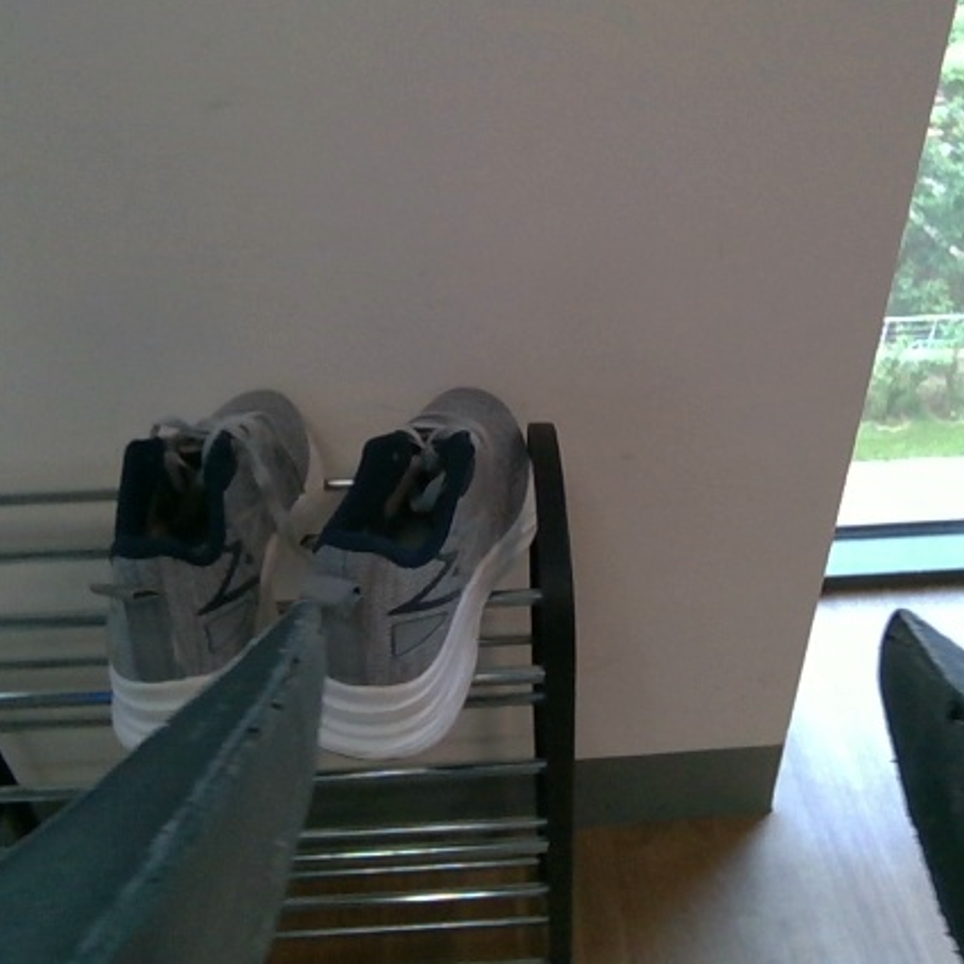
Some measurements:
Robot self-check: advance 40 cm in gripper direction; still short of the grey sneaker seen at column 431, row 523? Reply YES or NO. NO.
gripper to the grey sneaker seen at column 431, row 523: go left or go right? Answer in a sentence. To grasp the grey sneaker seen at column 431, row 523, the jaws have to slide left.
